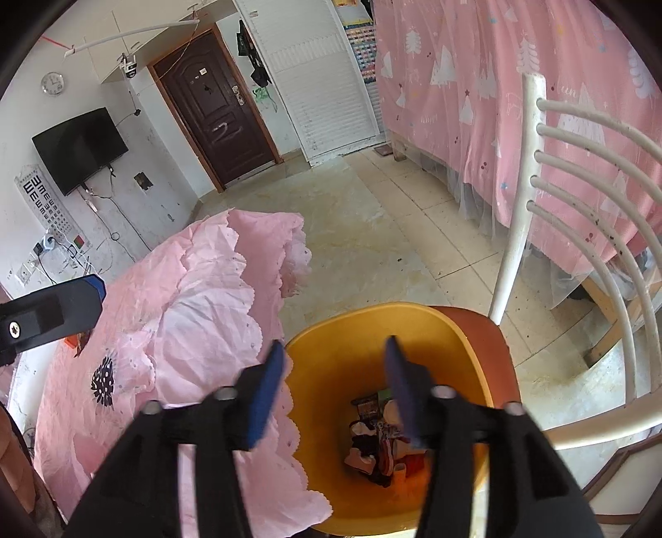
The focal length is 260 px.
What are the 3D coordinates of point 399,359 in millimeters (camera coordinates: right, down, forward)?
(28, 32, 99)

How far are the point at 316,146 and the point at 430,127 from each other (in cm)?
137.0

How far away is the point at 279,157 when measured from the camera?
2.767 m

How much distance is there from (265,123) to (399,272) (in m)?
2.454

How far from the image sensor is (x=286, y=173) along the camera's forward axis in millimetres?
2465

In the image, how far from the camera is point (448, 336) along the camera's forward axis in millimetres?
234

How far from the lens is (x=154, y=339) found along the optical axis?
169 millimetres

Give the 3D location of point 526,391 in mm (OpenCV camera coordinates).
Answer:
(668, 376, 619)

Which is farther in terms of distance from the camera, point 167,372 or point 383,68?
point 383,68

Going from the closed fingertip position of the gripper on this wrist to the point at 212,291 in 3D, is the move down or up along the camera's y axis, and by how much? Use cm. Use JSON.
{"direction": "up", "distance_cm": 2.9}

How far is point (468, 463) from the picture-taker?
45 mm

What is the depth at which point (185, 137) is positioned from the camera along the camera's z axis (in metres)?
2.260

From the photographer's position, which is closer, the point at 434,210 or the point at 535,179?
the point at 535,179

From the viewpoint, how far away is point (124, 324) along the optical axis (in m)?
0.216

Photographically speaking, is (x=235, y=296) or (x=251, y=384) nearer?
(x=251, y=384)

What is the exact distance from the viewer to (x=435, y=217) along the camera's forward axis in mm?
1309

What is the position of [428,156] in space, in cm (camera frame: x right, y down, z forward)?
(60.3, -78.6, 136.5)

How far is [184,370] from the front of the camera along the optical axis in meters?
0.148

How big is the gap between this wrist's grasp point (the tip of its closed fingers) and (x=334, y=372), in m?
0.222

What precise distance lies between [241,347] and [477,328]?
1.345ft

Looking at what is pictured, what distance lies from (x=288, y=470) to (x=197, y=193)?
3408 millimetres

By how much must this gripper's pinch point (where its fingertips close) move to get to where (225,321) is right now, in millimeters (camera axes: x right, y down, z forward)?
(-87, -5, 59)

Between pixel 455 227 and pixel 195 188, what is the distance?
298.1 cm

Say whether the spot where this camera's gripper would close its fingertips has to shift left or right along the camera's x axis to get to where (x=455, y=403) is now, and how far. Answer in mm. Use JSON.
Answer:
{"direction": "right", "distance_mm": 39}

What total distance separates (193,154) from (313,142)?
1.510 metres

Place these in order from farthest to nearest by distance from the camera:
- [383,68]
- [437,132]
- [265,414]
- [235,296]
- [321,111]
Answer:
1. [321,111]
2. [383,68]
3. [437,132]
4. [235,296]
5. [265,414]

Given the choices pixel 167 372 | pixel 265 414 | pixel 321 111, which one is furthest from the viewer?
pixel 321 111
